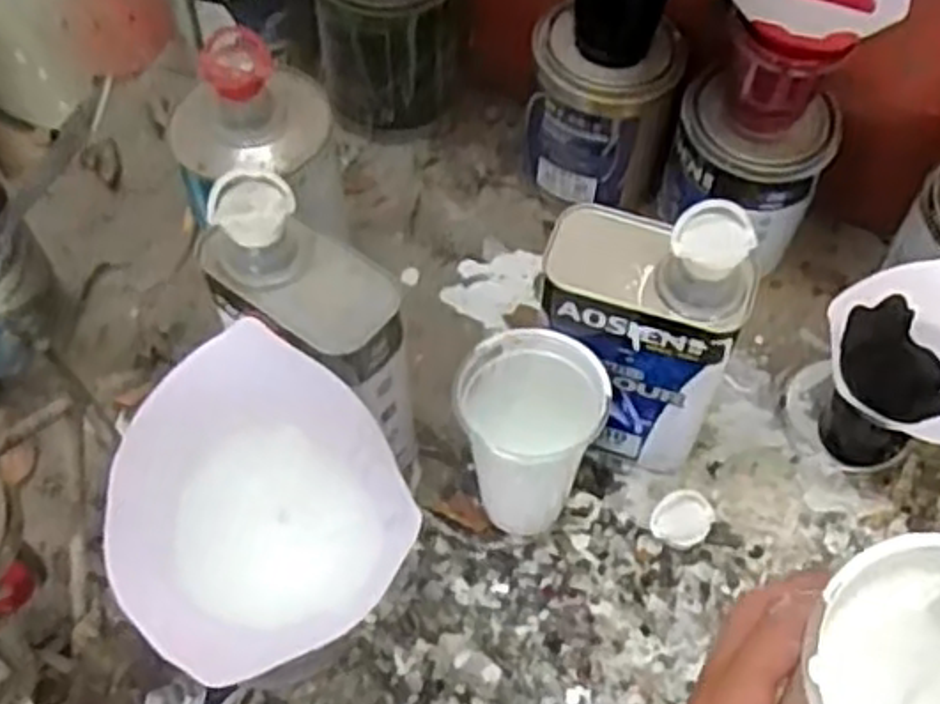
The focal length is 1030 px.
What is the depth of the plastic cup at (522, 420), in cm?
63.9
